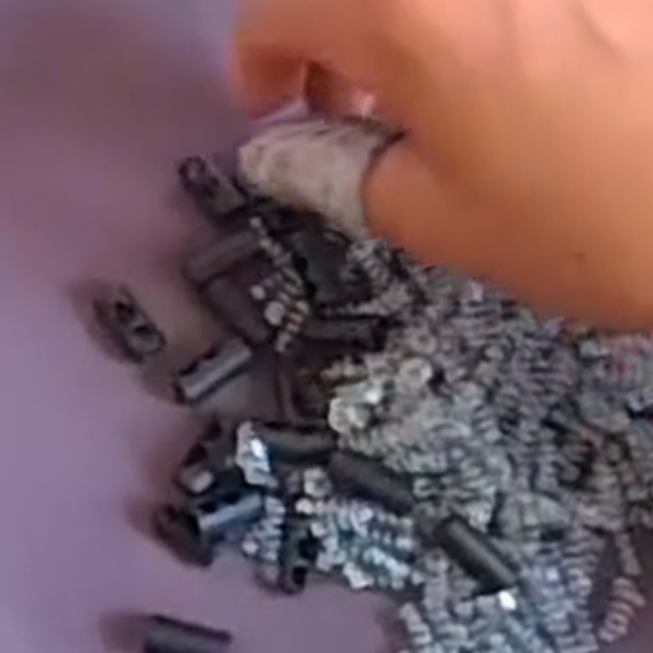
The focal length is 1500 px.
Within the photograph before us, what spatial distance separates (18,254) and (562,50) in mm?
149

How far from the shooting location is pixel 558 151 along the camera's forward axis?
0.256m

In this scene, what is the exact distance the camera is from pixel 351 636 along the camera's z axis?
0.338m

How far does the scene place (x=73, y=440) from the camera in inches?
13.40

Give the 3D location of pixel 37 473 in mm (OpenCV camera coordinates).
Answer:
(-65, 33, 338)

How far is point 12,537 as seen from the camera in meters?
0.334

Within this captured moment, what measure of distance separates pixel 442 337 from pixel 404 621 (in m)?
0.063

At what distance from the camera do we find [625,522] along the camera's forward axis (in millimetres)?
349

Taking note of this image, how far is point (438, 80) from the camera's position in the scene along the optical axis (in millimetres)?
259

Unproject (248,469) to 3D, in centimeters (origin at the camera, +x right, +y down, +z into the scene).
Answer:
(-1.7, 3.1, 32.9)

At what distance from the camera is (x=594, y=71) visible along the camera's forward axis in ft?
0.840

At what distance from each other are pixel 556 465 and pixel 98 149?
0.129m

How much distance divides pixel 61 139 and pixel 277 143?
6.6 centimetres

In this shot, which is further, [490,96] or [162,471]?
[162,471]

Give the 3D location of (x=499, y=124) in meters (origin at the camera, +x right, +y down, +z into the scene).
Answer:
(0.029, -0.034, 0.258)

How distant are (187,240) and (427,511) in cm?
8.2

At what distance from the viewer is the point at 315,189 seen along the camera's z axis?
308 mm

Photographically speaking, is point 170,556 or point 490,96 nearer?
point 490,96

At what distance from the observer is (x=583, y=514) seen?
348 mm

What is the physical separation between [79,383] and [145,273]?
0.030 m
